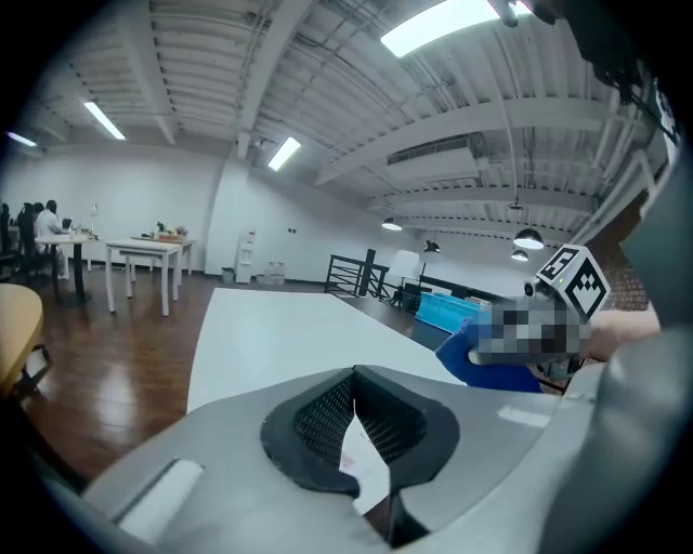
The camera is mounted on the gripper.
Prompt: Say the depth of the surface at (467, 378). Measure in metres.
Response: around 0.166m

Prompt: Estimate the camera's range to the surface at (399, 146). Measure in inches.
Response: around 71.2in

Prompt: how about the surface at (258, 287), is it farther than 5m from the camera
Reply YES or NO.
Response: NO

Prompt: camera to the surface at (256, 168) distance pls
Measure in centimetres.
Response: around 287.3cm

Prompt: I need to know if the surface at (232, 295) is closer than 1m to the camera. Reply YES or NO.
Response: YES

